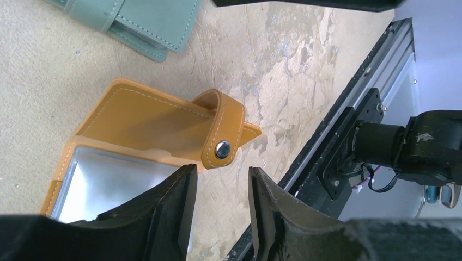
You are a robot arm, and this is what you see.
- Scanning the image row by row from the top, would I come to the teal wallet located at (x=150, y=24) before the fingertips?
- Yes
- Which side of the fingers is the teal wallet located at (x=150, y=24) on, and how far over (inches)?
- Left 1.7in
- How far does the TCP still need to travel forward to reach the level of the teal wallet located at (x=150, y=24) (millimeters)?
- 62mm
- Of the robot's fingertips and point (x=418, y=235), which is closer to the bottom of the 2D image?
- Point (x=418, y=235)
